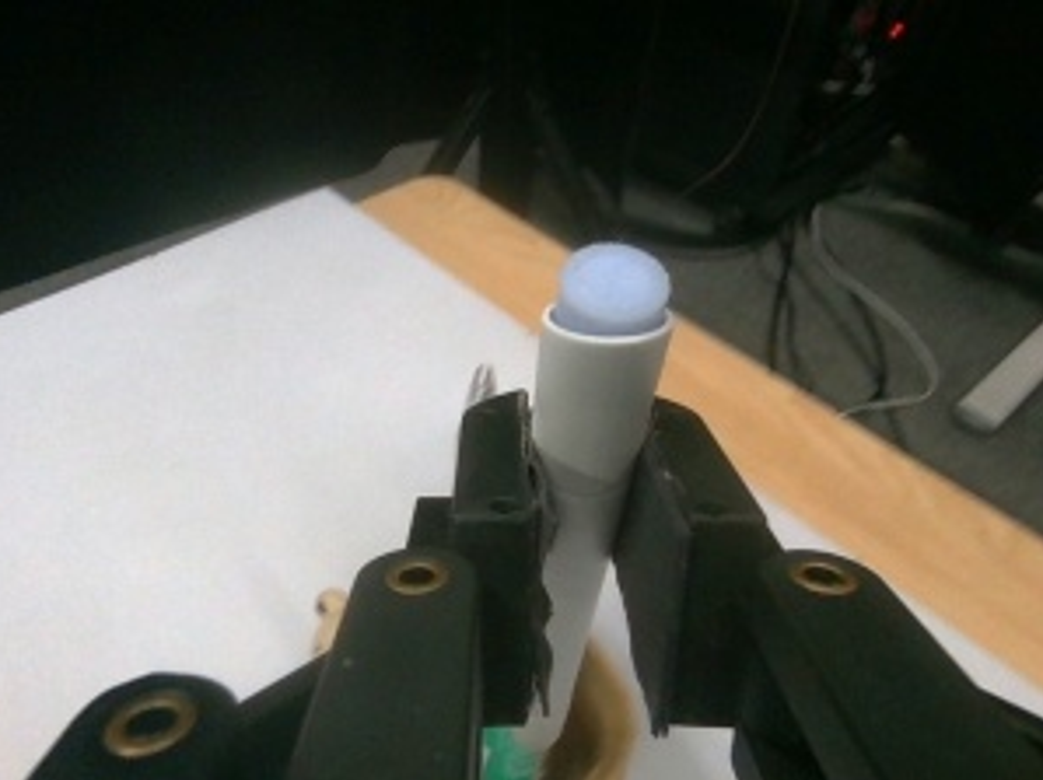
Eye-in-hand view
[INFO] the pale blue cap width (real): 0.4 inches
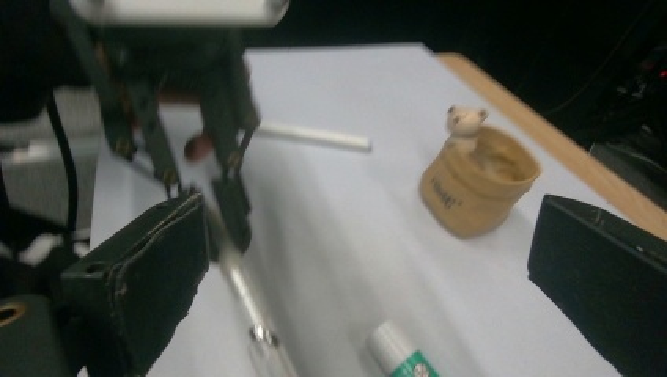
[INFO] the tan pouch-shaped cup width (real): 2.9 inches
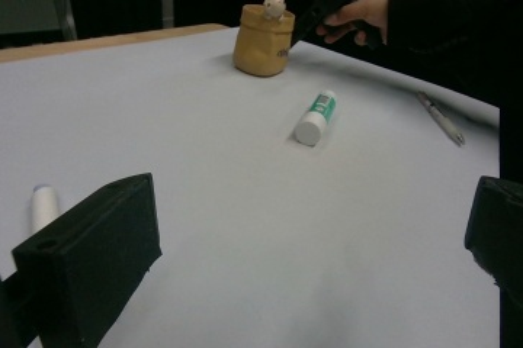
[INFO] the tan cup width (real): 2.9 inches
